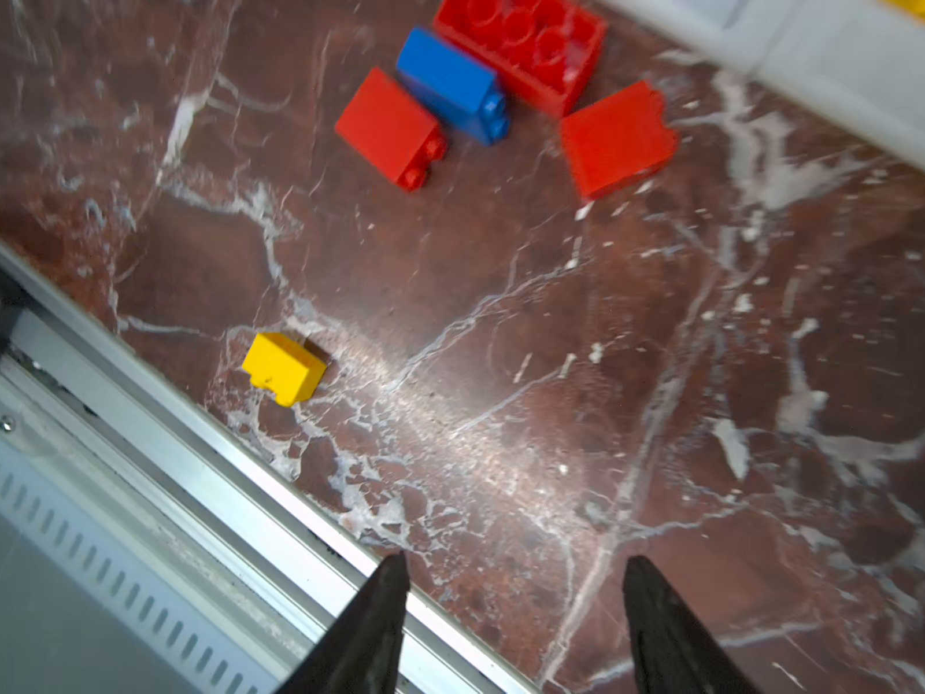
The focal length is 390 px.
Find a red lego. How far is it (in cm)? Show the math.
Position in the image: (388, 126)
Edge pixels: (367, 159), (418, 102)
Apparent size = sqrt((418 - 367)^2 + (159 - 102)^2) = 76 px
True size: about 3.3 cm
Distance = focal length * true size / apparent size = 390 * 3.3 / 76 = 16.9 cm
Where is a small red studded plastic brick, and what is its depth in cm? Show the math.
Position in the image: (619, 140)
Edge pixels: (568, 160), (662, 121)
Apparent size = sqrt((662 - 568)^2 + (160 - 121)^2) = 102 px
True size: about 4.0 cm
Distance = focal length * true size / apparent size = 390 * 4.0 / 102 = 15.3 cm
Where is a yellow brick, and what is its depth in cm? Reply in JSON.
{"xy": [284, 369], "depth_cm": 19.0}
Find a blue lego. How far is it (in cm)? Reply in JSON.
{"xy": [446, 78], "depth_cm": 15.5}
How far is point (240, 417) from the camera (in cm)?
21.2
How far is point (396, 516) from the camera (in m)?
0.204
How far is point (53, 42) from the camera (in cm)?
21.1
